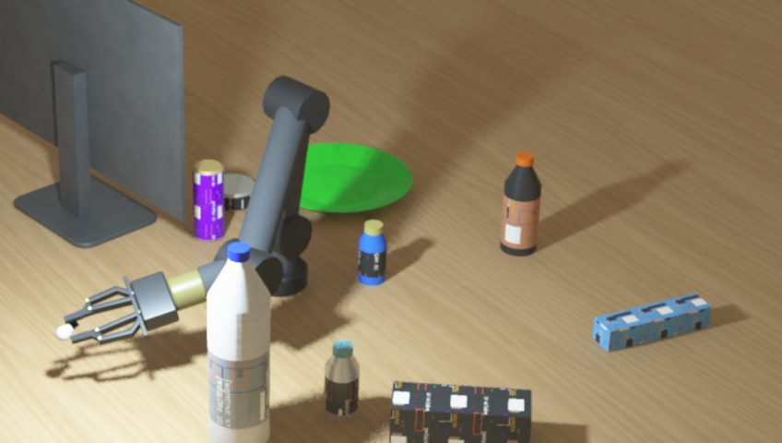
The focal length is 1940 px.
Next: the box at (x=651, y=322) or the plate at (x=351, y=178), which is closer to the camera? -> the box
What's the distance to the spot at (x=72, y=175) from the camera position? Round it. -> 3.3 m
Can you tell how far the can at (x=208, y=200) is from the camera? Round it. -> 3.3 m
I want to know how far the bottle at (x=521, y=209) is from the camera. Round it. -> 3.2 m
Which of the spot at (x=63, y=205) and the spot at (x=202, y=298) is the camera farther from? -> the spot at (x=63, y=205)
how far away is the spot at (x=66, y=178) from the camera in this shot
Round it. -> 3.3 m
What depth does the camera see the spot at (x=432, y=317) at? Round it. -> 3.1 m
